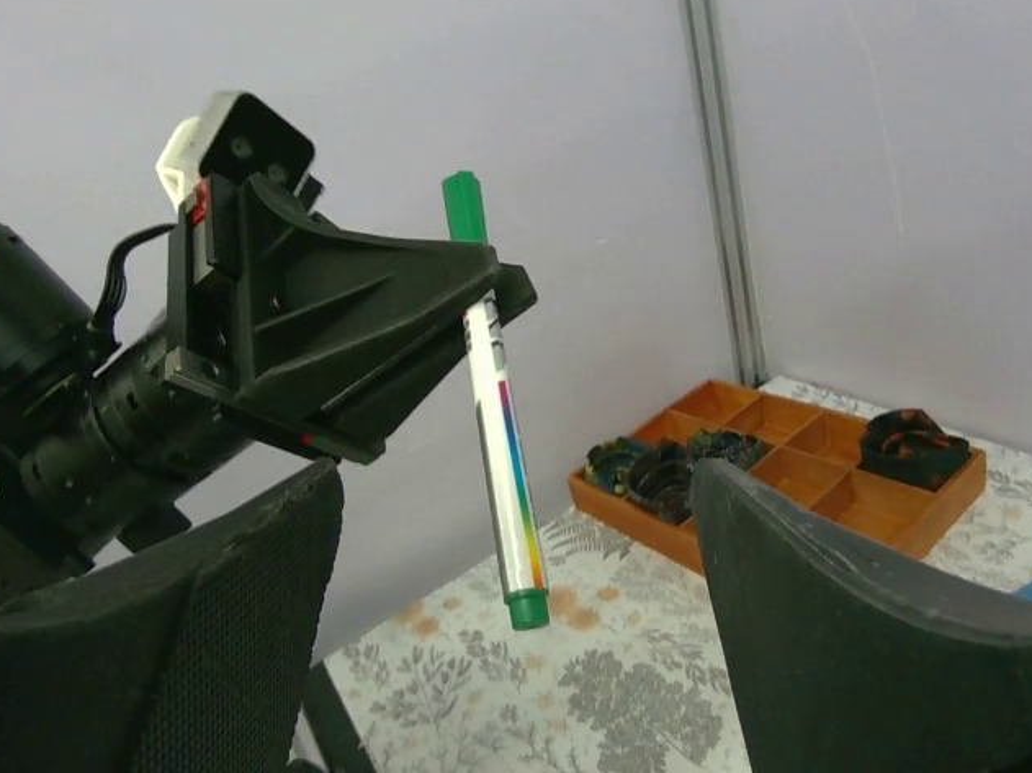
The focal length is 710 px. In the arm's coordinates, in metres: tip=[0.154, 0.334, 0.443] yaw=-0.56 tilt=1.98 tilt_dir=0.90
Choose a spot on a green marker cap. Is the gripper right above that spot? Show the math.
Green marker cap: at (529, 610)
Going straight down, the gripper lands at: (553, 576)
Error right in the image ≈ -0.007 m
Error up in the image ≈ -0.003 m
Image right, in the arm's axes = (cos(yaw), sin(yaw)) = (cos(-0.56), sin(-0.56)) = (0.847, -0.531)
Image up, in the arm's axes = (-sin(yaw), cos(yaw)) = (0.531, 0.847)
Move = error right × image right + error up × image up = -0.007 × (0.847, -0.531) + (-0.003) × (0.531, 0.847) = (-0.008, 0.001) m
Goal = tip + move = (0.154, 0.334) + (-0.008, 0.001) = (0.146, 0.335) m
Length of the move = √((-0.008)² + 0.001²) = 0.008 m
Lined up (within 0.02 m)? 0.008 < 0.02, so yes
